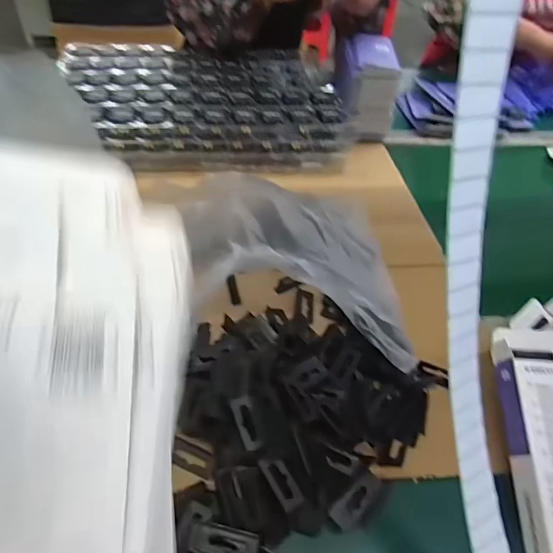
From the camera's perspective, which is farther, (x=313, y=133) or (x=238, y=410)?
(x=313, y=133)

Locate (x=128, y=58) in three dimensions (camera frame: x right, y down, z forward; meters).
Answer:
(-0.284, -0.413, 0.799)

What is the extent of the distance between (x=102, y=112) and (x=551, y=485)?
2.309 feet

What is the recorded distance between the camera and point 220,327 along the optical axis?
1.556 ft

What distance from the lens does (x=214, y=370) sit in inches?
15.89

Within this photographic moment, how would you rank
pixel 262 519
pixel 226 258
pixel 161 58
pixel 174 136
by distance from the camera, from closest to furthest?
pixel 262 519 → pixel 226 258 → pixel 174 136 → pixel 161 58

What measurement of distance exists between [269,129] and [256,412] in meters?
0.462

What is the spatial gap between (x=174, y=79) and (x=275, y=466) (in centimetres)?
65.7

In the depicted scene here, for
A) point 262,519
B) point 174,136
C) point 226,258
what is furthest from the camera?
point 174,136

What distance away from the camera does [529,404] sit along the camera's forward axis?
15.87 inches

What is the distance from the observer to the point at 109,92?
0.687 metres

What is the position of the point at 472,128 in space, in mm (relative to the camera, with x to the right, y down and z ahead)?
(110, -84, 260)

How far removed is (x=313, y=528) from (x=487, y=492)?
14.1 centimetres

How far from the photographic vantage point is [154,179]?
0.560 m

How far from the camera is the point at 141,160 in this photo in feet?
2.172

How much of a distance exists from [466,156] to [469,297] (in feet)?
0.294

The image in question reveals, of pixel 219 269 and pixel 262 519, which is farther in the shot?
pixel 219 269

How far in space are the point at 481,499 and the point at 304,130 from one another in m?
0.555

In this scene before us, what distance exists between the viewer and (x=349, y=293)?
42.1 centimetres

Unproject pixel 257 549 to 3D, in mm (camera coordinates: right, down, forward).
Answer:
(-16, 219, 332)

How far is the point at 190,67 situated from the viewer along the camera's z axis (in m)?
0.790

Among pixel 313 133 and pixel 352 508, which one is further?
pixel 313 133

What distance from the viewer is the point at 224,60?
0.830m
